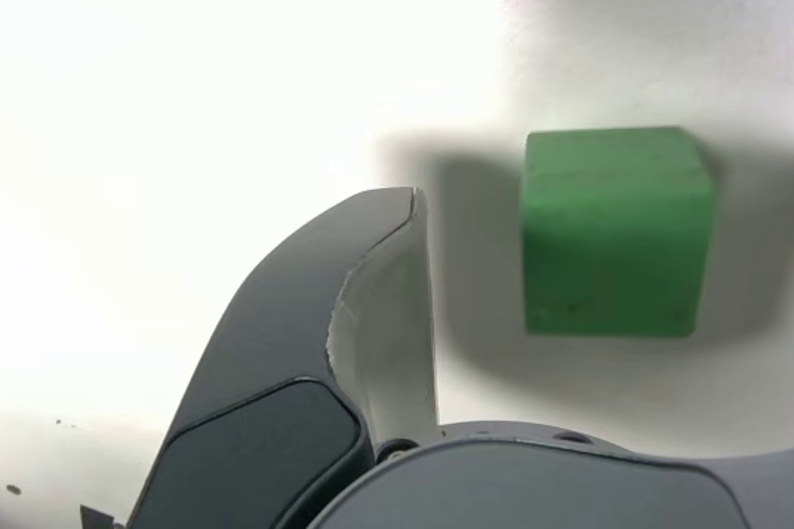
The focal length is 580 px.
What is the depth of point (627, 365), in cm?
19.6
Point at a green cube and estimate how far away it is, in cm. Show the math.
Pixel: (616, 234)
Edges: (520, 233), (713, 233)
Size in pixels = 713 - 520 = 193 px
True size ≈ 3.9 cm
Distance = focal length · true size / size in pixels = 580 · 3.9 / 193 = 11.7 cm
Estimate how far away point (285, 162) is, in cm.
18.0
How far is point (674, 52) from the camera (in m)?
0.141
